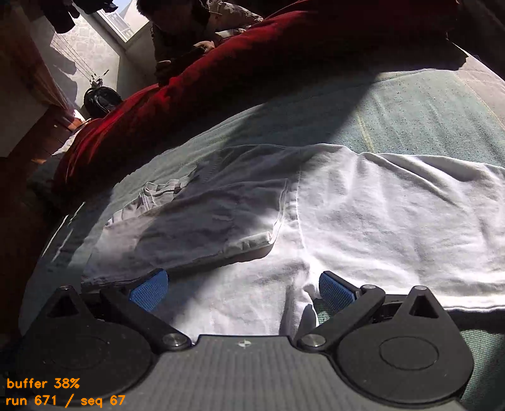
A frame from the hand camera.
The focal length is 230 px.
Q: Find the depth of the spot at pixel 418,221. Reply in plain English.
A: Around 15 cm.
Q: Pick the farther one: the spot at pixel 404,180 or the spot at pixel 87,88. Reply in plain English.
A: Probably the spot at pixel 87,88.
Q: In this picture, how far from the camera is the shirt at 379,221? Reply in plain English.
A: I'd say 17 cm.
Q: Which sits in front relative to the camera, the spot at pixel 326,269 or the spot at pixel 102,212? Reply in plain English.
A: The spot at pixel 326,269, by the look of it.
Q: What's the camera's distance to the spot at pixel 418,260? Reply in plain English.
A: Depth: 13 cm.
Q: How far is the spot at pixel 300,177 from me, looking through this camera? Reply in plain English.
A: The camera is 24 cm from the spot at pixel 300,177.
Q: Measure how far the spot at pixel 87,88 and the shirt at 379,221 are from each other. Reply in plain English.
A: Close to 231 cm.
